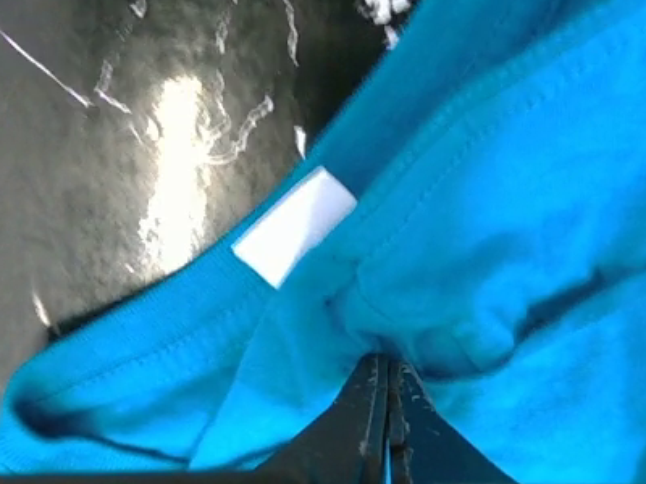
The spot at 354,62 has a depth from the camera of 12.2 cm.
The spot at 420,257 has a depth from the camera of 12.7 cm.
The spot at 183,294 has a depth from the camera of 13.9 cm.
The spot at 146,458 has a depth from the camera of 15.0 cm.
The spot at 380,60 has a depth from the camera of 12.1 cm.
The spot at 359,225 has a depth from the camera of 12.6 cm.
